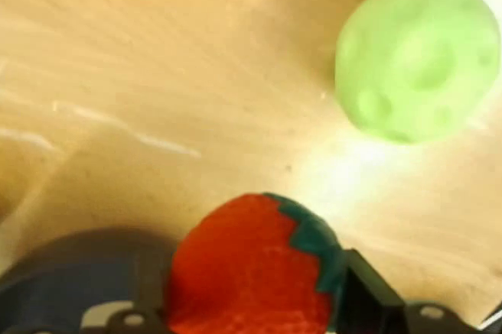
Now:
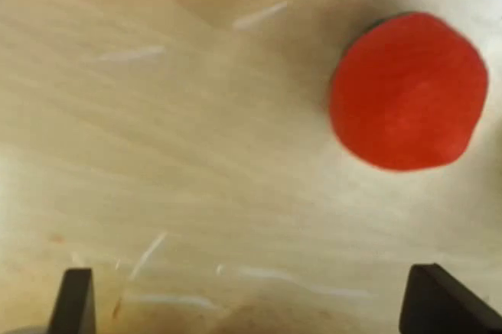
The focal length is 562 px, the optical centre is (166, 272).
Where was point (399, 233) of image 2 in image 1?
[208, 86]
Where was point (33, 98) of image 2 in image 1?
out of view
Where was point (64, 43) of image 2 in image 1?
out of view
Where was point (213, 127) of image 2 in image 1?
out of view
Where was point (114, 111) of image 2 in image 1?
out of view
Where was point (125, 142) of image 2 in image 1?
out of view
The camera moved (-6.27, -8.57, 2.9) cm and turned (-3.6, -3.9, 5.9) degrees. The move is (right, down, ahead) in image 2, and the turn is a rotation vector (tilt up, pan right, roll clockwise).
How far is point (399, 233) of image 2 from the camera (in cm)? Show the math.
Same point in image 1: (208, 86)
Lens distortion: small
With the camera's turn undone = (208, 86) rotated by (3.6, 3.9, -5.9) degrees = (226, 39)
Disparity in y = 39 - 233 = -194 px
Pixels from centre = 39 - 272 = -233 px
Depth = (focal length × move down - pixels from centre × move ahead) / disparity = (562 × (-8.57) - (-233) × 2.9) / (-194) = (-4816.34 - (-675.7)) / (-194) = -4140.64 / (-194) = 21.3 cm
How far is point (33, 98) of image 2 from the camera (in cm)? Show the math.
Same point in image 1: out of view, so can't triangulate
Estimated depth ≈ 18.5 cm
